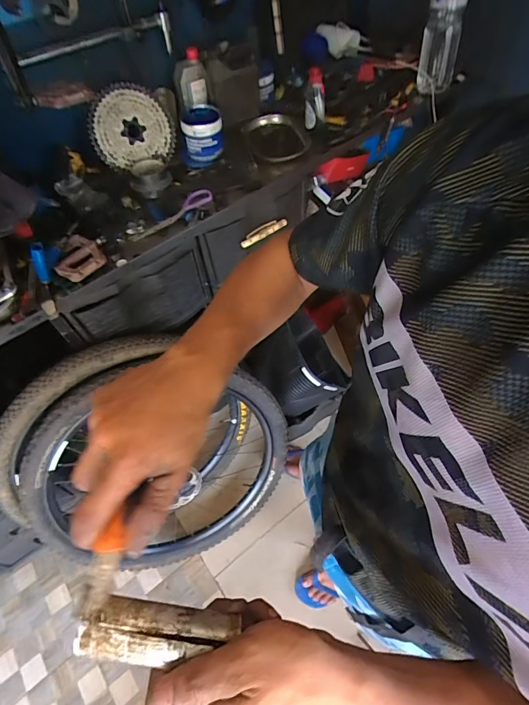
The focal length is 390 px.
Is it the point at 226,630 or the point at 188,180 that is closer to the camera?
the point at 226,630

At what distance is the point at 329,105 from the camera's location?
1.026 meters

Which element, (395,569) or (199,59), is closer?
(395,569)

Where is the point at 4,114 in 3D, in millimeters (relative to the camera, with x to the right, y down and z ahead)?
(-566, -517, 846)

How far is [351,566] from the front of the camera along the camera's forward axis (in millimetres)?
471

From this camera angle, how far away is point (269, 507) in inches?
54.00

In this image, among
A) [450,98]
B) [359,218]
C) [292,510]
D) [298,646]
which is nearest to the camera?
[298,646]

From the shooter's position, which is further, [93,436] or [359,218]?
[359,218]

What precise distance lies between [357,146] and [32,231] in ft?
2.757

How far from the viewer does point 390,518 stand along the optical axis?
332mm

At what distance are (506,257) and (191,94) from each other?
1.118 meters

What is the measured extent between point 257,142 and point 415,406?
3.517 feet

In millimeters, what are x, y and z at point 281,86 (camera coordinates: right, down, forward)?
(51, -790, 1156)

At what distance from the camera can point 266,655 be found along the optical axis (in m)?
0.242

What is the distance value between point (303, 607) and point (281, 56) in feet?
5.365

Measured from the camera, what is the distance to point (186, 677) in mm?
242

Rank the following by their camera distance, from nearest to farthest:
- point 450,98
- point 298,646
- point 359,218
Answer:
point 298,646 < point 359,218 < point 450,98

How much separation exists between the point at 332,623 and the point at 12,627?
0.998m

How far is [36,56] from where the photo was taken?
2.822 ft

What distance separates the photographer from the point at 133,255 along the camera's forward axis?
33.20 inches

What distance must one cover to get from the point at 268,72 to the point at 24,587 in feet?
5.731

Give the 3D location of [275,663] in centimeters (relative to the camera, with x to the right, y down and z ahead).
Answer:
(0.7, 19.2, 24.1)

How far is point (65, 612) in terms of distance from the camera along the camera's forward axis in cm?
122.7
